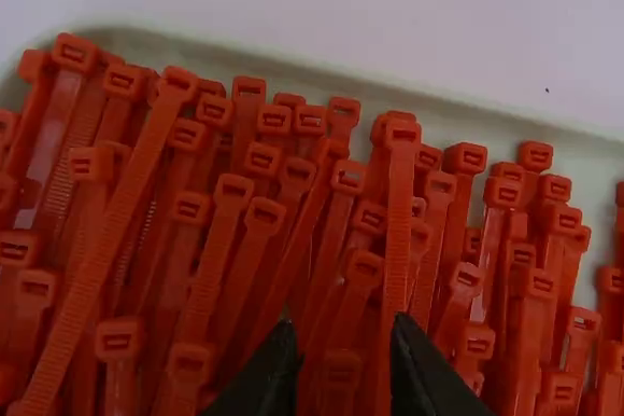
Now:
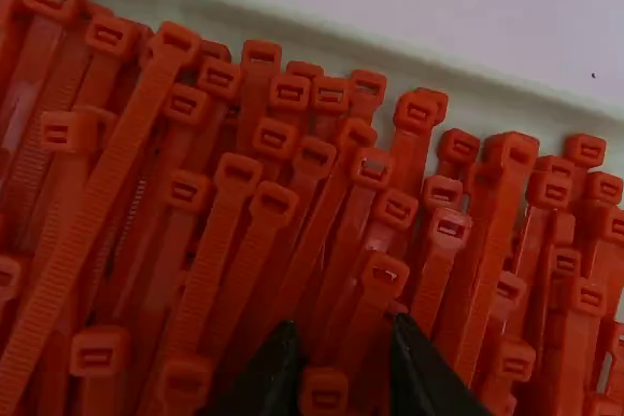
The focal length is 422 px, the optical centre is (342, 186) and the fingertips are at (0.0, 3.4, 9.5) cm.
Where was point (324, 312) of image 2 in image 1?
[314, 308]
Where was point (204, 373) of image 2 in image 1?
[206, 353]
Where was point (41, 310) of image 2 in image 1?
[72, 317]
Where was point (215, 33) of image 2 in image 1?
[212, 73]
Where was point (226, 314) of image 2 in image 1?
[227, 312]
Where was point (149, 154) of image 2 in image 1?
[158, 179]
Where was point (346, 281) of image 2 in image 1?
[332, 278]
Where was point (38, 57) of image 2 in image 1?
[63, 103]
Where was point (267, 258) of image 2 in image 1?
[261, 262]
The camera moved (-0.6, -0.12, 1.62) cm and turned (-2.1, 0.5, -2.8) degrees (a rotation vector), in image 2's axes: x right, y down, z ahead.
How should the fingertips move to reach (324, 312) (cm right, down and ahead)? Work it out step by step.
Same point in image 1: (314, 308)
Lens distortion: small
With the camera's turn undone = (314, 308) rotated by (2.1, -0.5, 2.8) degrees = (305, 290)
Shift in y = 290 − 312 = -22 px
Pixels from centre = 290 − 186 = 104 px
Depth = (focal length × move down − pixels from centre × move ahead) ÷ shift = (422 × (-0.12) − 104 × 1.62) ÷ (-22) = (-50.64 − 168.48) ÷ (-22) = -219.12 ÷ (-22) = 10.0 cm
Right of the camera = (x − centre x) × depth ÷ focal length = (324 − 342) × 10.0 ÷ 422 = -0.4 cm
Down from the camera = (y − centre y) × depth ÷ focal length = (312 − 186) × 10.0 ÷ 422 = 3.0 cm
From the fingertips = (right, down, depth) − fingertips = (-0.4, 3.0, 10.0) − (0.0, 3.4, 9.5) = (-0.4, -0.4, 0.5) cm
Is that point where the fingertips would close? maybe
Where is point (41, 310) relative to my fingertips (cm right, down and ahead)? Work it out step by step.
Same point in image 1: (72, 317)
Lens distortion: small
With the camera's turn undone = (72, 317) rotated by (2.1, -0.5, 2.8) degrees = (64, 288)
Shift in x = 64 − 41 = 23 px
Pixels from centre = 64 − 342 = -278 px
Depth = (focal length × move right − pixels from centre × move ahead) ÷ shift = (422 × (-0.6) − (-278) × 1.62) ÷ 23 = (-253.2 − (-450.36)) ÷ 23 = 197.16 ÷ 23 = 8.6 cm
Right of the camera = (x − centre x) × depth ÷ focal length = (41 − 342) × 8.6 ÷ 422 = -6.1 cm
Down from the camera = (y − centre y) × depth ÷ focal length = (310 − 186) × 8.6 ÷ 422 = 2.5 cm
From the fingertips = (right, down, depth) − fingertips = (-6.1, 2.5, 8.6) − (0.0, 3.4, 9.5) = (-6.1, -0.9, -0.9) cm
Is that point where the fingertips would close? no
